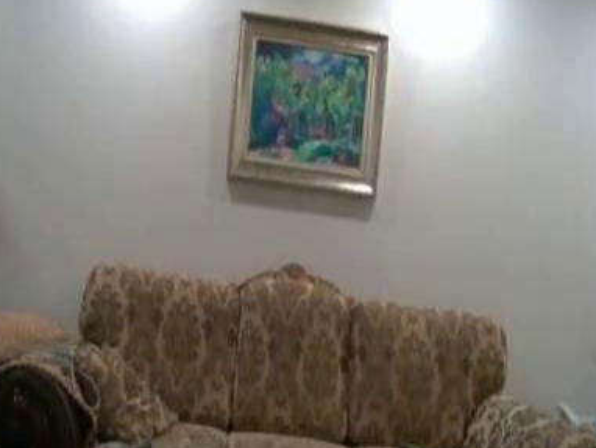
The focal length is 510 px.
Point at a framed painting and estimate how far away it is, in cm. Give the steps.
Location: (309, 78)
Endpoints: (235, 97), (381, 112)
Apparent size = sqrt((381 - 235)**2 + (112 - 97)**2) = 147 px
Actual size ~ 78.1 cm
Depth = focal length * actual size / apparent size = 510 * 78.1 / 147 = 271.0 cm
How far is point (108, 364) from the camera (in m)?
2.02
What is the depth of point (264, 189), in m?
2.73
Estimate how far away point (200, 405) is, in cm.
234.7
